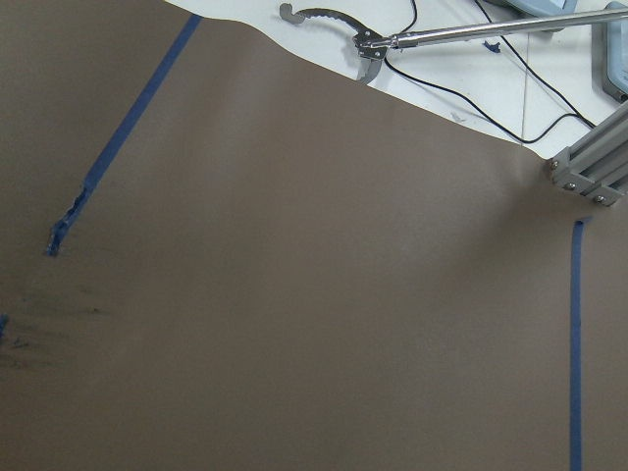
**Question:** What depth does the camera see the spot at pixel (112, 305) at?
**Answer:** 295 millimeters

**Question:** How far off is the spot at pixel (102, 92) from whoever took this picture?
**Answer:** 359 millimeters

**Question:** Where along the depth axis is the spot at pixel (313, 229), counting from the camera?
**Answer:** 357 millimeters

